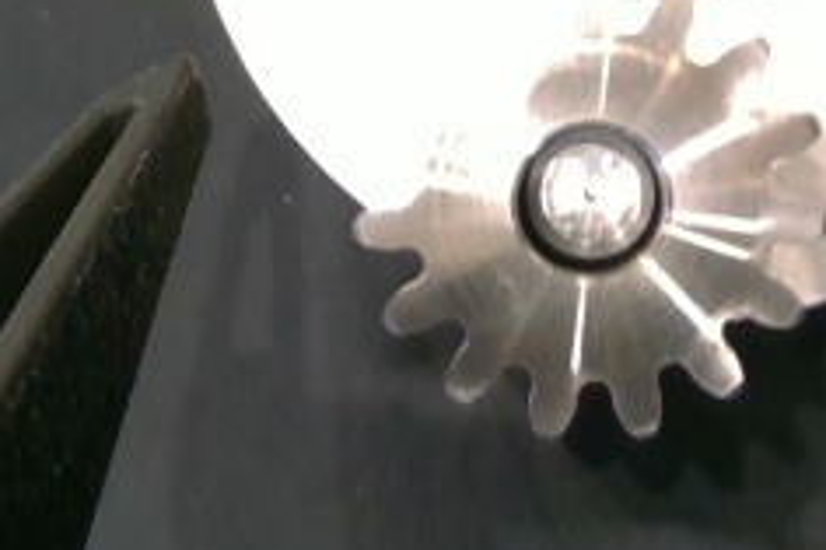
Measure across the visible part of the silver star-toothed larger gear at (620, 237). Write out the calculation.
Real span: about 4.4 cm
Edges: (450, 382), (768, 113)
Span in the image = sqrt((768 - 450)^2 + (382 - 113)^2) = 417 px
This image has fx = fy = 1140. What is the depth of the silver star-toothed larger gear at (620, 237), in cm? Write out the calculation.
Depth = focal length * real span / span in the image = 1140 * 4.4 / 417 = 12.0 cm
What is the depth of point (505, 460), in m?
0.16
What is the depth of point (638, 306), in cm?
11.7
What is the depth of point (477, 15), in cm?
16.1
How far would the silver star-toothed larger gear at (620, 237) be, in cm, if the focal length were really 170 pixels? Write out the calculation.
Depth = focal length * real span / span in the image = 170 * 4.4 / 417 = 1.8 cm
